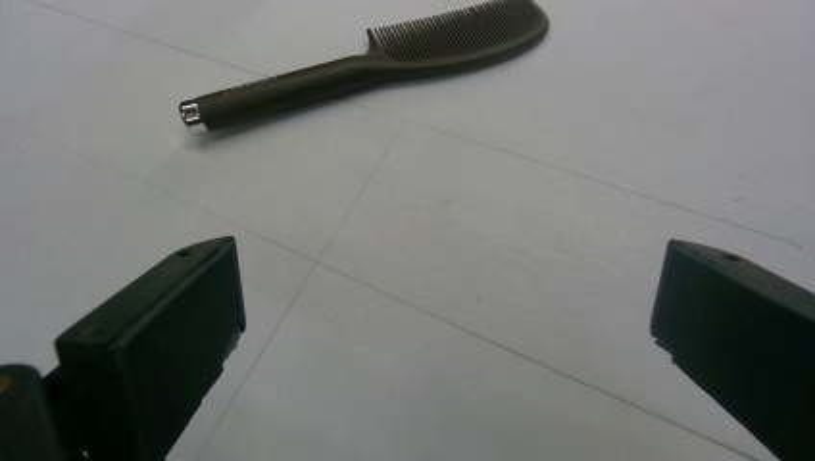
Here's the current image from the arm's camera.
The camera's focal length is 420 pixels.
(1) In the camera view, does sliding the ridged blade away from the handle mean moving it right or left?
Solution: Right.
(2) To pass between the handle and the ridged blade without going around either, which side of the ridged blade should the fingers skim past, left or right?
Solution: Left.
